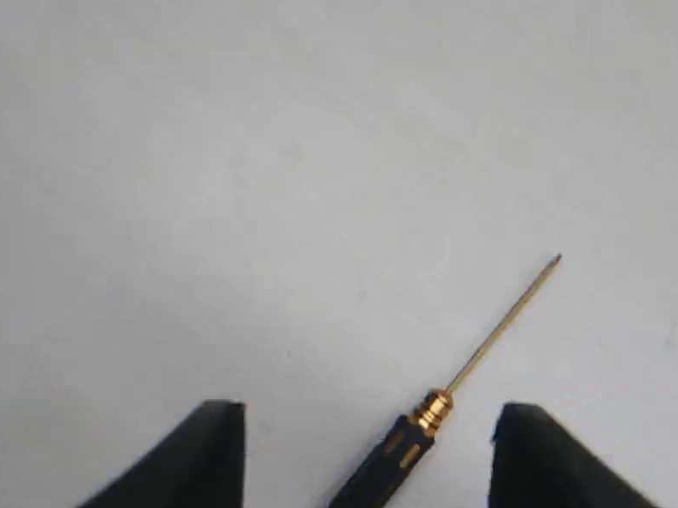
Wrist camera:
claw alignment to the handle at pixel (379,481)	Right 7 millimeters; down 132 millimeters
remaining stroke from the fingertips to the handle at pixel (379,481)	180 millimeters
